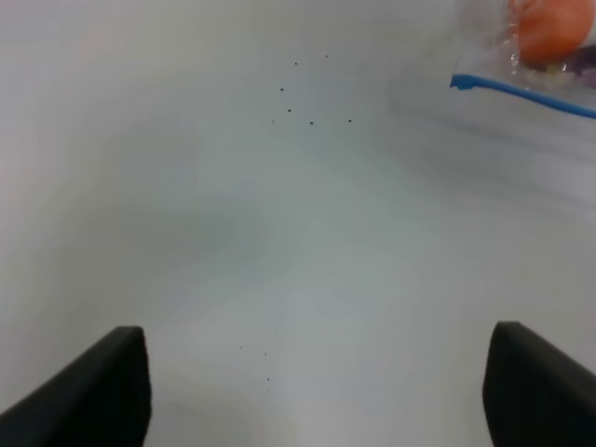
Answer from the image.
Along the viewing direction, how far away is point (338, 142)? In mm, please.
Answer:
472 millimeters.
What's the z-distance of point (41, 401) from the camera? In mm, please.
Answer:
91 millimeters.
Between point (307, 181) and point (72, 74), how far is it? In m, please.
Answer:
0.228 meters.
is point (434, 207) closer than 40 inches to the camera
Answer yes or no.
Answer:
Yes.
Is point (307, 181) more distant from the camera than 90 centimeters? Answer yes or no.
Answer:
No.
